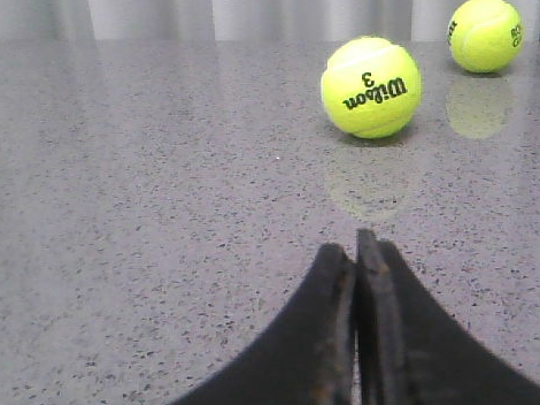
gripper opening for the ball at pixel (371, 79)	6.6 centimetres
